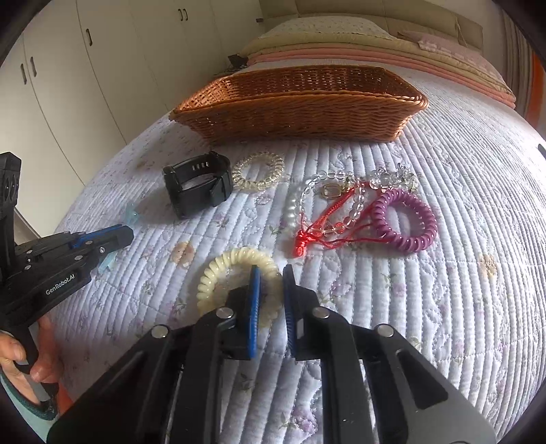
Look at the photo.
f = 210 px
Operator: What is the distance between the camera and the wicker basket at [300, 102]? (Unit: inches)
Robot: Roughly 6.4 in.
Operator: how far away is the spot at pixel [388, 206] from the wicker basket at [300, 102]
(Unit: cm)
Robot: Roughly 11.3 cm.
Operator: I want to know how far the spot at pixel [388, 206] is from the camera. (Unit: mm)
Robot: Roughly 145 mm.
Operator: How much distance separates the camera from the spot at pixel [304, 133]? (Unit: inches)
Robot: Roughly 8.5 in.
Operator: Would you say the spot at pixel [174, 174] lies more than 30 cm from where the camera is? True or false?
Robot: False.
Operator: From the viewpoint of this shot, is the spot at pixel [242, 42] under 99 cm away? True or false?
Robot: False.
